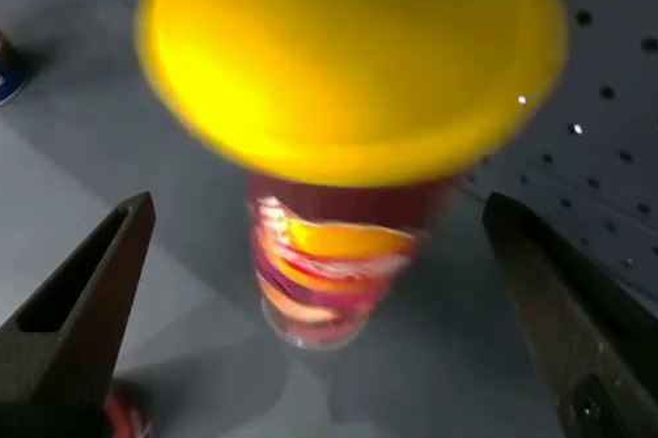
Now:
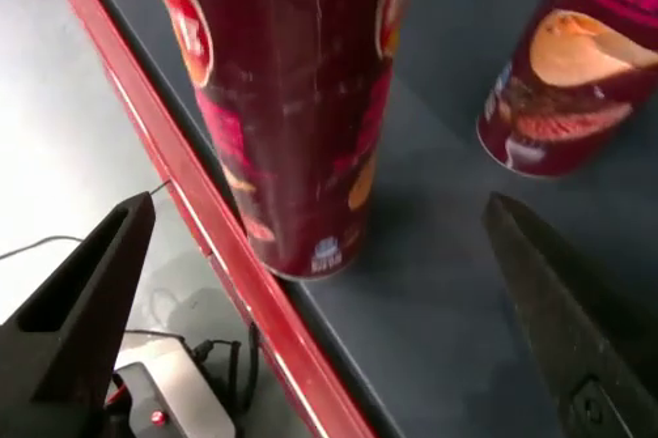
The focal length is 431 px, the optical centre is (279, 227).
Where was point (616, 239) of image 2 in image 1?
[408, 406]
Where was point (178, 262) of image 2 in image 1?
hidden
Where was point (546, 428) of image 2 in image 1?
out of view
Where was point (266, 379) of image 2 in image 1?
out of view
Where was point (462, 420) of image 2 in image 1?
out of view
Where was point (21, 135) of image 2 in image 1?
out of view
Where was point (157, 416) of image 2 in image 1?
out of view
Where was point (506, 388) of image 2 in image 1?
out of view
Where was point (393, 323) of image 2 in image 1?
out of view
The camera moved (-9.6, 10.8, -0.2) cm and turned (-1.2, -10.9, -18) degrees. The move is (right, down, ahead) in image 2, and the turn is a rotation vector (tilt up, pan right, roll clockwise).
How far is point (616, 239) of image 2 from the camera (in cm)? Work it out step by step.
Same point in image 1: (408, 406)
Lens distortion: small
Without the rotation = (408, 406) rotated by (1.2, 10.9, 18) degrees = (434, 453)
Parallax in y = 453 - 239 = 214 px
Pixels from centre = 453 - 227 = 226 px
Depth = (focal length * move down - pixels from centre * move ahead) / parallax = (431 * 10.8 - 226 * (-0.2)) / 214 = (4654.8 - (-45.2)) / 214 = 4700 / 214 = 22.0 cm
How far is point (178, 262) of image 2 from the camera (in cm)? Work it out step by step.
Same point in image 1: hidden, so can't triangulate
Depth ≈ 123.3 cm
